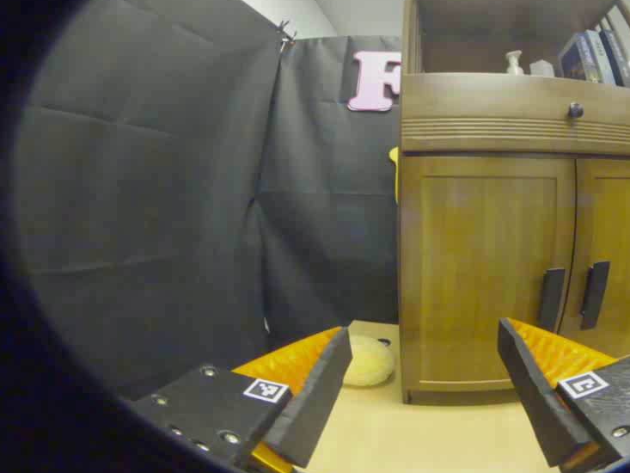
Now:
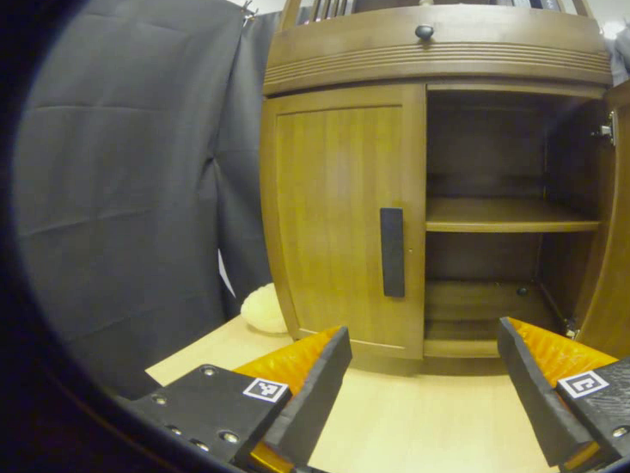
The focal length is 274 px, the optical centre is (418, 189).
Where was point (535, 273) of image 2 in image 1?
hidden
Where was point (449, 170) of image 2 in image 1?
hidden
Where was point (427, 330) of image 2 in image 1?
hidden
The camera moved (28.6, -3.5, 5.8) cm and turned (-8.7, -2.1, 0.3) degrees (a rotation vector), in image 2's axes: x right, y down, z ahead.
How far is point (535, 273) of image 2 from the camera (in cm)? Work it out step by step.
Match in image 1: hidden, so can't triangulate
Estimated depth ≈ 73.6 cm
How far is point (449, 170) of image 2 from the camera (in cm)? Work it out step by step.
Match in image 1: hidden, so can't triangulate
Estimated depth ≈ 78.8 cm
